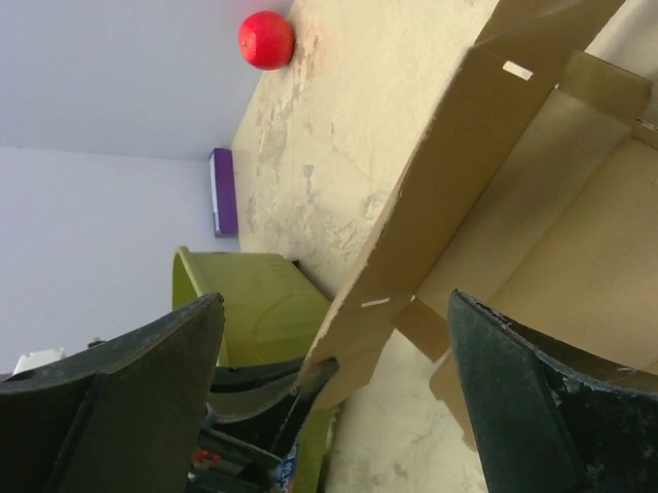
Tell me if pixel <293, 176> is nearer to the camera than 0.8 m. Yep.
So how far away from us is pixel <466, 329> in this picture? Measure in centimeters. 12.7 cm.
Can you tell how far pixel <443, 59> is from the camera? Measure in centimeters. 33.8 cm.
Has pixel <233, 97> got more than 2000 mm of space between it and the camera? Nope.
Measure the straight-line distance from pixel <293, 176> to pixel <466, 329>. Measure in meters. 0.512 m.
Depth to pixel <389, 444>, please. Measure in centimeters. 43.3 cm.
